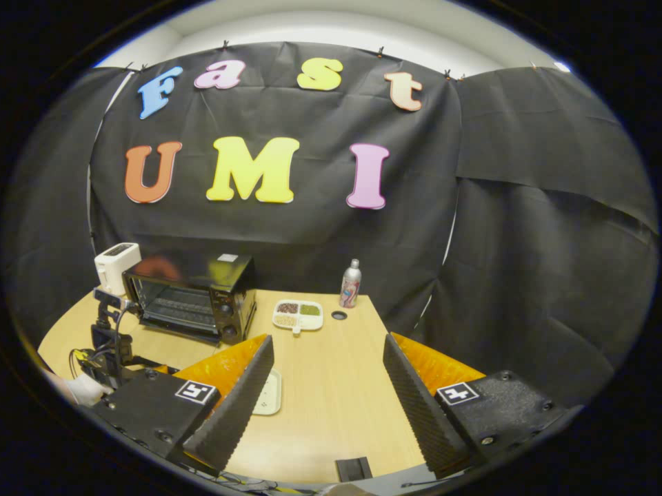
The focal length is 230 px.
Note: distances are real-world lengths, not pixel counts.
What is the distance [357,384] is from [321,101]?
1075 millimetres

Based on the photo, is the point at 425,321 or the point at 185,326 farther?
the point at 425,321

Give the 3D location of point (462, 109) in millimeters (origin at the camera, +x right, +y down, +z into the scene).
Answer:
(657, -792, 723)

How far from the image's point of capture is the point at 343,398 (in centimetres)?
36.2

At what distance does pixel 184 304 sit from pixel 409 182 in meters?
0.977

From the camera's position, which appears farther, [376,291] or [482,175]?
[376,291]

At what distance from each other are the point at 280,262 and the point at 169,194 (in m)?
0.566

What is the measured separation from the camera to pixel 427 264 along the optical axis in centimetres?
94.5

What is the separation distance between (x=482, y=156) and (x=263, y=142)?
89.1 cm

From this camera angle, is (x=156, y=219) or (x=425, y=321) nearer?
(x=156, y=219)

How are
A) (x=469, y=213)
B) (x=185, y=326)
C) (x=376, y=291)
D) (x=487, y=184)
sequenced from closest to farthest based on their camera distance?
(x=185, y=326)
(x=487, y=184)
(x=469, y=213)
(x=376, y=291)

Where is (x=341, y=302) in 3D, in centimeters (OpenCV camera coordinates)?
(3.9, 22.1, 75.8)

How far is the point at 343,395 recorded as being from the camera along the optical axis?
369 mm

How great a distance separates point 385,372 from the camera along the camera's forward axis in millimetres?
445

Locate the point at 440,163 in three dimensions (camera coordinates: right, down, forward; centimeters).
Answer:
(48.8, -42.8, 81.8)

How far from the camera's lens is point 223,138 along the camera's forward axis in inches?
27.37

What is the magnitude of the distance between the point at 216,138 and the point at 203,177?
0.190m

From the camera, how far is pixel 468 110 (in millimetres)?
685

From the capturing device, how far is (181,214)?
0.716m

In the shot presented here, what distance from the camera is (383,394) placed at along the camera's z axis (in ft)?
1.223

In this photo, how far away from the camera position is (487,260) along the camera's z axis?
2.239ft

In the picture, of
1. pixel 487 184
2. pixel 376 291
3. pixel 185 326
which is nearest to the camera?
pixel 185 326

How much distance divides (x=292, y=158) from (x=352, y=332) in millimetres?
723
